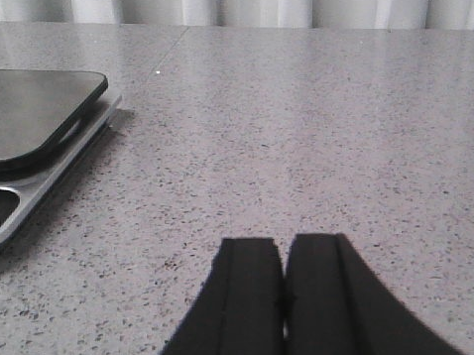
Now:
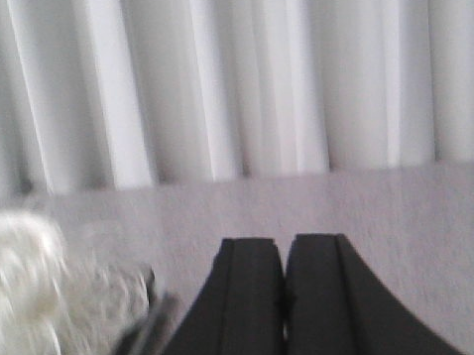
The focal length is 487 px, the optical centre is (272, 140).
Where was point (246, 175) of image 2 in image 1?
[220, 21]
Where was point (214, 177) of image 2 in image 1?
[185, 21]
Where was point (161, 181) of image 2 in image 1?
[125, 20]
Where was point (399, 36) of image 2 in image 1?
out of view
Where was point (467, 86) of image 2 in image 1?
out of view
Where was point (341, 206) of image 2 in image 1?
[320, 55]
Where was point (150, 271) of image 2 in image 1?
[102, 76]
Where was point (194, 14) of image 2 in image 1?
out of view
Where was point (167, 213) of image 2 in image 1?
[129, 46]
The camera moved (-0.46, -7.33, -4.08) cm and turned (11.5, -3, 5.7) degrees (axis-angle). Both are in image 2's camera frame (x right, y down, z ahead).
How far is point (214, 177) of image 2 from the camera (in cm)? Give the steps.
Match in image 1: (185, 21)
Lens distortion: small
Corrected for the turn = (185, 21) rotated by (-11.5, 3, -5.7) degrees = (207, 129)
Parallax in y = 129 - 177 = -48 px
Pixels from centre = 129 - 140 = -11 px
Depth = (focal length * move down - pixels from centre * move ahead) / parallax = (487 * (-7.33) - (-11) * (-4.08)) / (-48) = (-3569.71 - 44.88) / (-48) = -3614.59 / (-48) = 75.3 cm
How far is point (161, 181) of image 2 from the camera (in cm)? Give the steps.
Match in image 1: (125, 20)
Lens distortion: small
Corrected for the turn = (125, 20) rotated by (-11.5, 3, -5.7) degrees = (150, 134)
Parallax in y = 134 - 181 = -47 px
Pixels from centre = 134 - 140 = -6 px
Depth = (focal length * move down - pixels from centre * move ahead) / parallax = (487 * (-7.33) - (-6) * (-4.08)) / (-47) = (-3569.71 - 24.48) / (-47) = -3594.19 / (-47) = 76.5 cm
